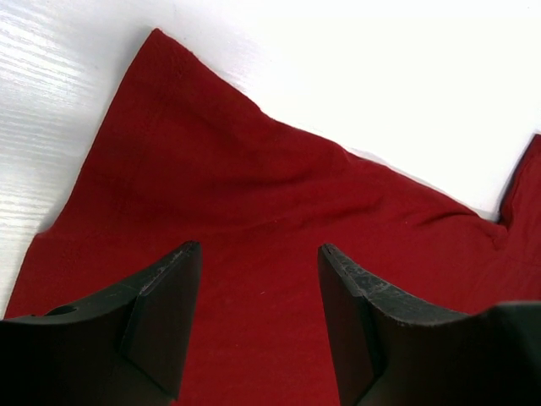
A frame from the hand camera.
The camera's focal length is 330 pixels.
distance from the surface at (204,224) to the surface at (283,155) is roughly 2.7 in
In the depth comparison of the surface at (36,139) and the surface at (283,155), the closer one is the surface at (36,139).
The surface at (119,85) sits 6.8 in from the camera.
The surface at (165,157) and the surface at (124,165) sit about 0.9 in from each other.
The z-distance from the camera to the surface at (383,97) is 9.5 in.
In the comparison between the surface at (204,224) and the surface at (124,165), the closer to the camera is the surface at (124,165).
